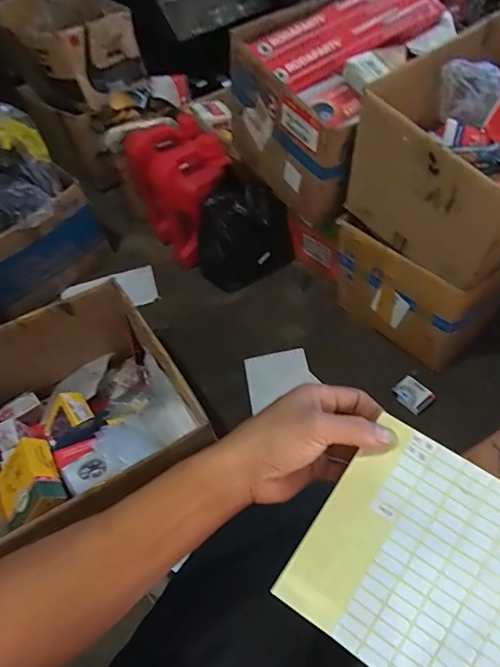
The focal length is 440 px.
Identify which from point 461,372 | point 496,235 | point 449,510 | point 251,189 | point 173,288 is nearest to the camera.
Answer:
point 449,510

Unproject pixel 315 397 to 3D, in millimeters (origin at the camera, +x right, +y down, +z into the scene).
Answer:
(53, 51, 341)

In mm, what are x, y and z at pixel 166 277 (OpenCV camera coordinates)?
(-214, -140, 1263)

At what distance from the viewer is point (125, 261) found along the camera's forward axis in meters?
1.321

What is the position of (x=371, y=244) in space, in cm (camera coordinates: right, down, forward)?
(24.8, -17.2, 89.2)

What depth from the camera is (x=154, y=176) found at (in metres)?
1.255

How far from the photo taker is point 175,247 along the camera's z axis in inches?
50.30

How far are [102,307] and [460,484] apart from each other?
0.781 metres

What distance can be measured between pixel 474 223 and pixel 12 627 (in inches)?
28.78

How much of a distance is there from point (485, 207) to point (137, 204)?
1.000m

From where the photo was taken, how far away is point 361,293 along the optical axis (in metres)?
1.005

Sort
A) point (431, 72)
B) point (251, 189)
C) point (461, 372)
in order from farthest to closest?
point (251, 189) → point (461, 372) → point (431, 72)

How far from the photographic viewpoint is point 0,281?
1.127 meters

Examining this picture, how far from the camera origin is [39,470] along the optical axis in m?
0.732

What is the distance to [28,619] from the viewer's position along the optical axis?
0.303 meters

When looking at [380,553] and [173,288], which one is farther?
[173,288]

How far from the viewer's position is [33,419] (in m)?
0.955

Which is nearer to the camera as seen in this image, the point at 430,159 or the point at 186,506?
the point at 186,506

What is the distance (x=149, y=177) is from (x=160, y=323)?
0.389m

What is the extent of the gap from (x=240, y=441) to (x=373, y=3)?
1033 millimetres

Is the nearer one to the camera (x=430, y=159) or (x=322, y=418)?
(x=322, y=418)

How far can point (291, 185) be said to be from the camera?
0.978 meters

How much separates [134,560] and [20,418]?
0.732 m
